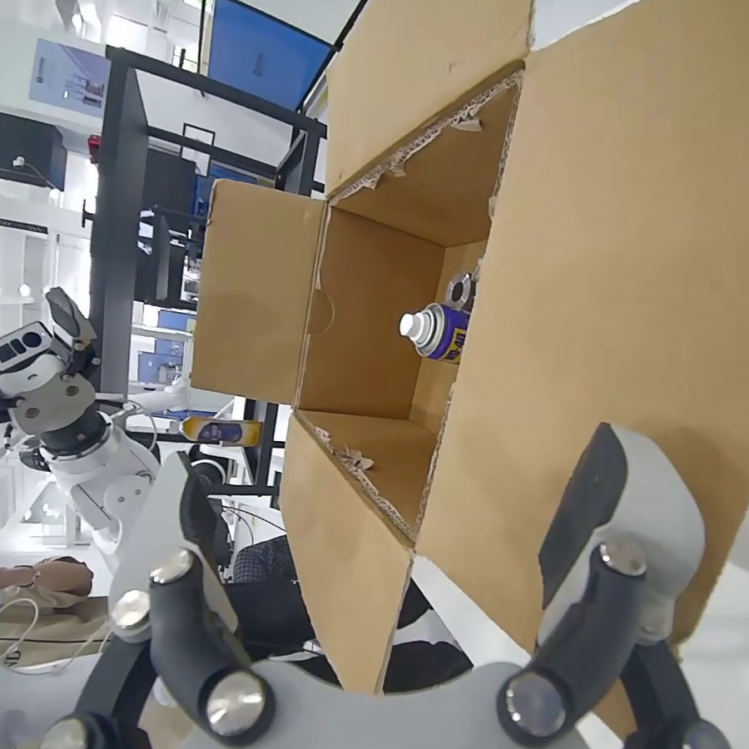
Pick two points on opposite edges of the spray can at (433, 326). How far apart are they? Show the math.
True span ≈ 4.3 cm
Endpoints: (424, 356), (441, 304)
Span in pixels = √((441 - 424)² + (356 - 304)²) = 55 px
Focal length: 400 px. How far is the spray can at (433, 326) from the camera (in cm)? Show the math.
Depth = focal length × true span / span in pixels = 400 × 4.3 / 55 = 31.3 cm
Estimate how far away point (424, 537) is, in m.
0.207
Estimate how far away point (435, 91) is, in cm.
21.6
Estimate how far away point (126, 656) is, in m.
0.071
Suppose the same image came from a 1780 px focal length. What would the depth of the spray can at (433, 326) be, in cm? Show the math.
Depth = focal length × true span / span in pixels = 1780 × 4.3 / 55 = 139.2 cm
